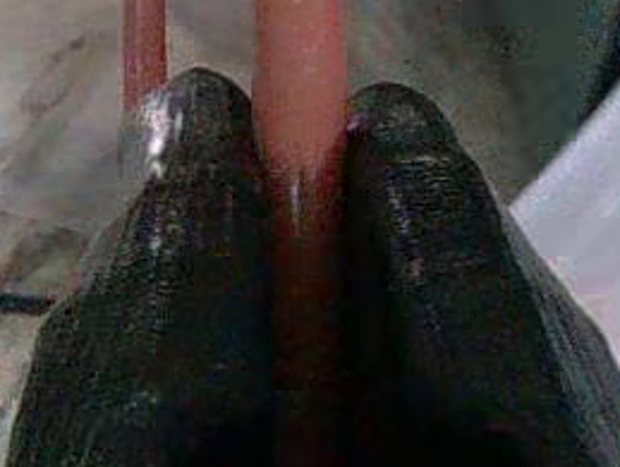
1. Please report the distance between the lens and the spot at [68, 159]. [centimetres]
I'd estimate 94.2 centimetres.
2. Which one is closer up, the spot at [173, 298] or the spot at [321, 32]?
the spot at [173, 298]
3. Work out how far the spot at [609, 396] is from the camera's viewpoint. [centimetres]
Around 6.4 centimetres.
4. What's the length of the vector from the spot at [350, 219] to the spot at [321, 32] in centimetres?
I'd say 1.7 centimetres.
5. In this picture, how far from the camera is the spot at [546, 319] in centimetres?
6.5 centimetres or so.
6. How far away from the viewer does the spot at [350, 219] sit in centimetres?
That's 7.9 centimetres.
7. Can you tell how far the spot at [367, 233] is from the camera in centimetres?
It's about 7.4 centimetres away.
